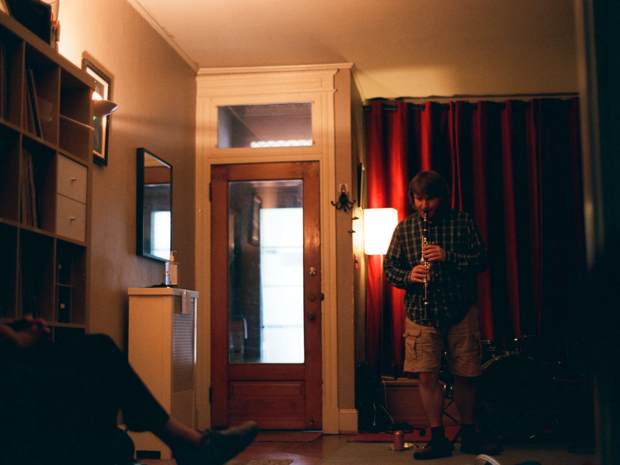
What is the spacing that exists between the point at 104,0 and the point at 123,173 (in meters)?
0.97

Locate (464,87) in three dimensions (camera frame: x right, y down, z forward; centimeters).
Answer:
(135, -127, 563)

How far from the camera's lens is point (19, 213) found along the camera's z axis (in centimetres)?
210

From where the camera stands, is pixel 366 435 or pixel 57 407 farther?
pixel 366 435

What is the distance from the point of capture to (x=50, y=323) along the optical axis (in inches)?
89.7

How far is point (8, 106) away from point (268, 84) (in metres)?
3.09

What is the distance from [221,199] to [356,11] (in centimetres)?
176

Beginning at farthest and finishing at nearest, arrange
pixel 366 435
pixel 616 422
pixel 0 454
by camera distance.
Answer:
pixel 366 435
pixel 0 454
pixel 616 422

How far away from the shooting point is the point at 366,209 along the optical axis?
5.40 m

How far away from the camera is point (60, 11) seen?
122 inches

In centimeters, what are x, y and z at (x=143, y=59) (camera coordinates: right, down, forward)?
(-107, -111, 411)

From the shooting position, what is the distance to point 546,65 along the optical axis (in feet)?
17.0

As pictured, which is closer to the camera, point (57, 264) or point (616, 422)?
point (616, 422)

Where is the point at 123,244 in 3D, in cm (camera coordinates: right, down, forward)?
(-108, 7, 369)

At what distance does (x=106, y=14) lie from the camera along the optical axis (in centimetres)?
361

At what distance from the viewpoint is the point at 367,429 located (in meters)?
4.68

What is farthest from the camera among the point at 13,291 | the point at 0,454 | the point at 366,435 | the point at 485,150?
the point at 485,150

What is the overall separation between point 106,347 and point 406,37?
3.52 meters

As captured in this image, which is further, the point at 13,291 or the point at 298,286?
the point at 298,286

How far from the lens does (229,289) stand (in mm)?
4932

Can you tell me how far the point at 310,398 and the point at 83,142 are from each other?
2.81 m

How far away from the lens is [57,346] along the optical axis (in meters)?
1.78

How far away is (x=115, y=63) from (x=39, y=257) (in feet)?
5.67
